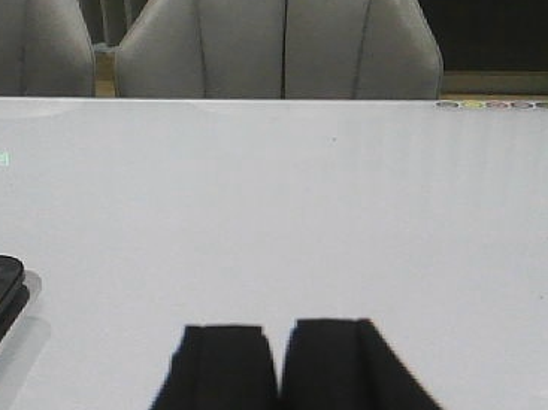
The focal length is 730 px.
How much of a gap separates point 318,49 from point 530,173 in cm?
52.2

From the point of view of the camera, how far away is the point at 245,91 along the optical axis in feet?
3.771

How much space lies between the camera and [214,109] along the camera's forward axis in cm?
84.6

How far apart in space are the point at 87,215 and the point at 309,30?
0.628 metres

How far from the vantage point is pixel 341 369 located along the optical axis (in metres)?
0.107

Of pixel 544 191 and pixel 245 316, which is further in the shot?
pixel 544 191

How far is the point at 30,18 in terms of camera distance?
3.608ft

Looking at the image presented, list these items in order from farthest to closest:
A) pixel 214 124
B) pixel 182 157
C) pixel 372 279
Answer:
pixel 214 124 → pixel 182 157 → pixel 372 279

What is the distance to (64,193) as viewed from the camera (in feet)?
2.095

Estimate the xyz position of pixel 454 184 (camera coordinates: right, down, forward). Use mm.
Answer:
(159, -19, 650)

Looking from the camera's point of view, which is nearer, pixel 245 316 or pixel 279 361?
pixel 279 361

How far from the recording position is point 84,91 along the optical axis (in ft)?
3.487

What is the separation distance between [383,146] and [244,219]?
20.8 centimetres

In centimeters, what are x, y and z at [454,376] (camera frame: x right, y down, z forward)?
(10.0, 9.5, 41.5)

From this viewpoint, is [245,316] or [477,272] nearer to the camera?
[245,316]

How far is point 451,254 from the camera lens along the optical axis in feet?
1.768

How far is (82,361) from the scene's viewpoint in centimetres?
42.4

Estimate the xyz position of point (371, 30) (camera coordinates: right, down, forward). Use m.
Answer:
(0.142, -0.256, 1.070)

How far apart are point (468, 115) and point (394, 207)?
257mm

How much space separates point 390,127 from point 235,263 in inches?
12.71

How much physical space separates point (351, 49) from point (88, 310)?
0.733 metres

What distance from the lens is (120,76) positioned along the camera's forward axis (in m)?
1.067

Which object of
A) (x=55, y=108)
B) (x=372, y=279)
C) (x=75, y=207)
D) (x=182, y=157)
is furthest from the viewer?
(x=55, y=108)
